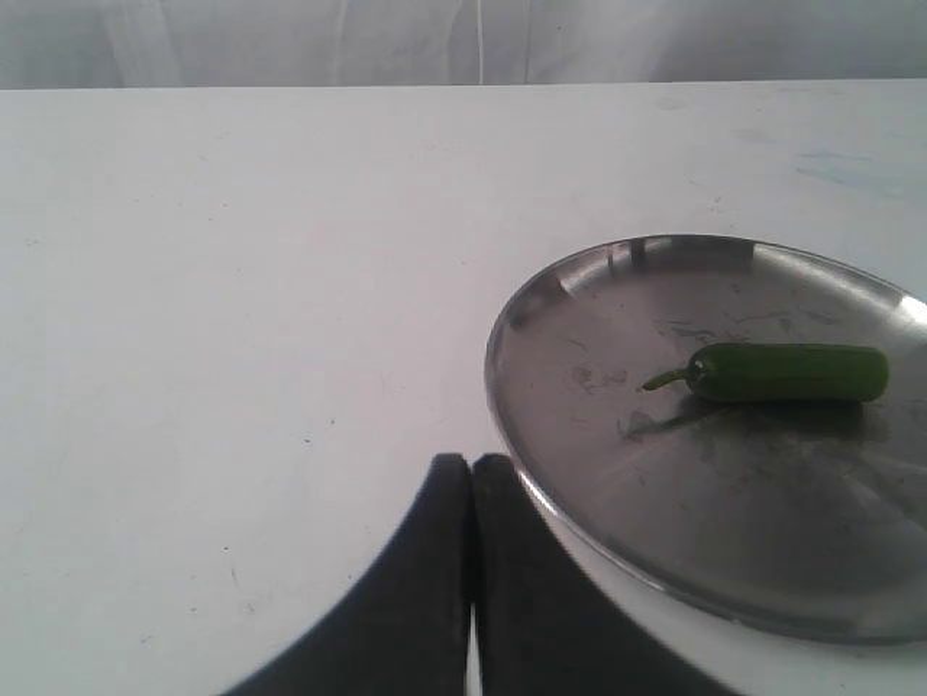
I need the width of the vegetable at pixel (782, 371). Measure in centimeters. Roughly is fine.
Answer: 3
I want the one farther from the camera, the plate at pixel (580, 538) or the vegetable at pixel (782, 371).
Answer: vegetable
